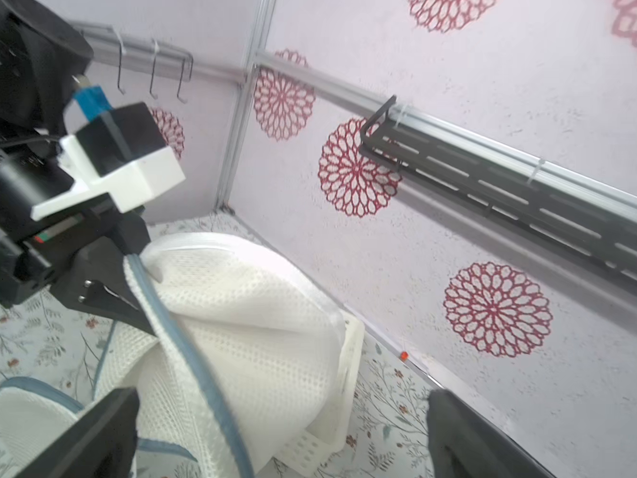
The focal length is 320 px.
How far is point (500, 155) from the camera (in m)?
0.522
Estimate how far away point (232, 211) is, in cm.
102.3
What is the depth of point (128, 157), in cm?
15.8
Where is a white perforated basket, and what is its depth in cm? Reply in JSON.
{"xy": [311, 448], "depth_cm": 39.4}
